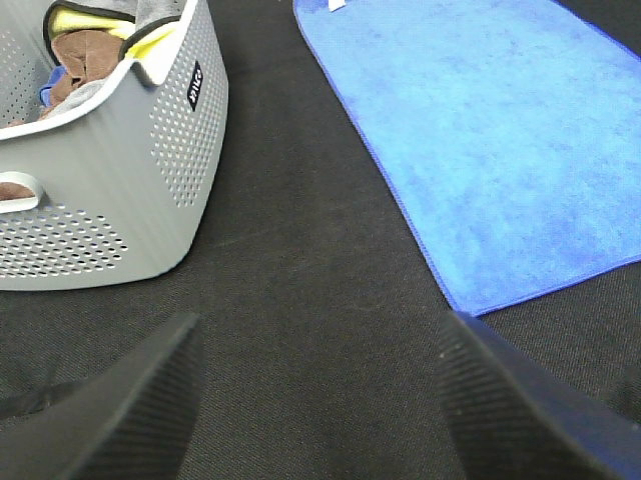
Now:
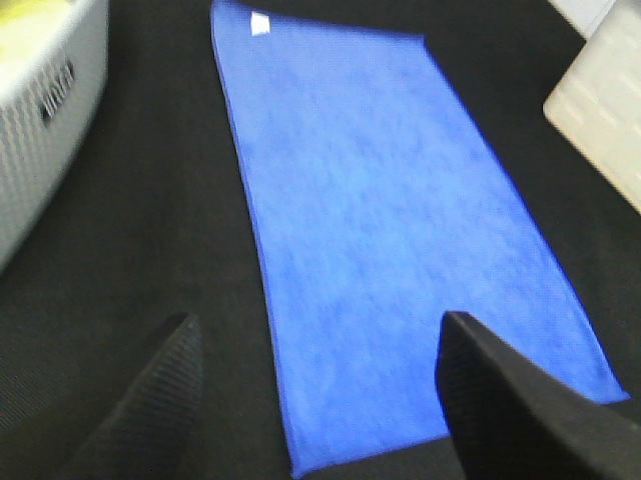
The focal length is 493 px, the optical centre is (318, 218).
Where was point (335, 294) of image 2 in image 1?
[461, 186]
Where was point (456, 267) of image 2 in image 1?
[580, 135]
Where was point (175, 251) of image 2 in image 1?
[315, 189]
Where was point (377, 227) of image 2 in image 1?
[488, 124]
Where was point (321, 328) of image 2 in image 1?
[455, 214]
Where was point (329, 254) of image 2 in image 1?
[446, 157]
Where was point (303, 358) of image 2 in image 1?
[445, 240]
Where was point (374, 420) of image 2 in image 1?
[526, 273]
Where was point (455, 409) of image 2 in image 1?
on the gripper
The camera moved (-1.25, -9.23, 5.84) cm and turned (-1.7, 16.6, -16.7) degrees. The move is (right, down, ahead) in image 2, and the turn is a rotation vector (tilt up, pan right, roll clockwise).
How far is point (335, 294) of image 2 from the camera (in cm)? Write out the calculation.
Match in image 1: (461, 186)
Lens distortion: small
Without the rotation = (461, 186) rotated by (1.7, -16.6, 16.7) degrees = (321, 194)
Disparity in y = 194 - 294 = -100 px
Pixels from centre = 194 - 218 = -24 px
Depth = (focal length * move down - pixels from centre * move ahead) / disparity = (493 * (-9.23) - (-24) * 5.84) / (-100) = (-4550.39 - (-140.16)) / (-100) = -4410.23 / (-100) = 44.1 cm
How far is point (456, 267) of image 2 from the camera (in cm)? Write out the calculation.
Match in image 1: (580, 135)
Lens distortion: small
Without the rotation = (580, 135) rotated by (1.7, -16.6, 16.7) degrees = (432, 181)
Disparity in y = 181 - 267 = -86 px
Pixels from centre = 181 - 218 = -37 px
Depth = (focal length * move down - pixels from centre * move ahead) / disparity = (493 * (-9.23) - (-37) * 5.84) / (-86) = (-4550.39 - (-216.08)) / (-86) = -4334.31 / (-86) = 50.4 cm
